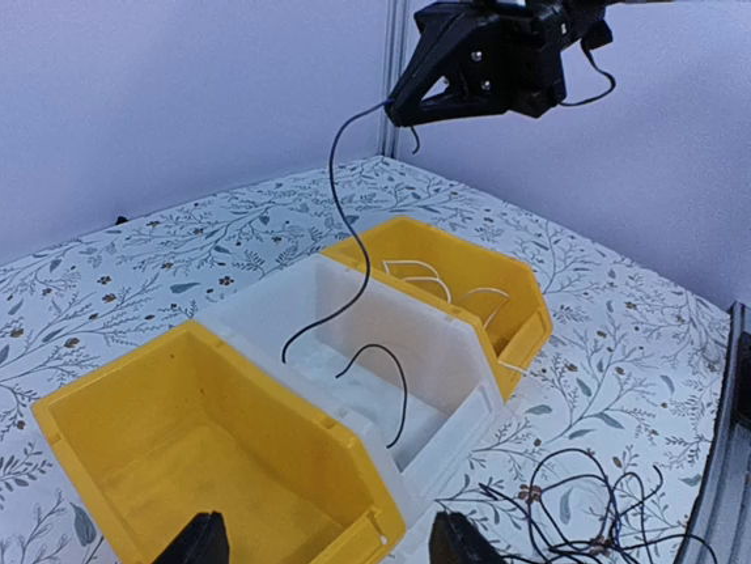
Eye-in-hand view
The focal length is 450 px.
If someone looks at a mirrored copy of this photo, which side, right or left, should they search for the yellow plastic bin at (179, 431)? Answer: Right
Poking the yellow plastic bin at (179, 431) so it moves toward the image's vertical centre line: right or left side? Answer: Left
